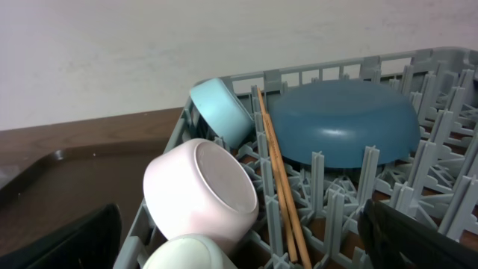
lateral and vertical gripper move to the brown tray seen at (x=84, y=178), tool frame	left: 0.268 m, down: 0.174 m
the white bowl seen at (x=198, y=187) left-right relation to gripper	left
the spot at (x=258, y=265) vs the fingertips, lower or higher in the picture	lower
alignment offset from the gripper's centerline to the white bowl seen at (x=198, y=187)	left: 0.032 m, down: 0.051 m
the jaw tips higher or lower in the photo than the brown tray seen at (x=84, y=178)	lower
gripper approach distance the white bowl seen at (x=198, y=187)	0.090 m
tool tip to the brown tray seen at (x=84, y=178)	0.423 m
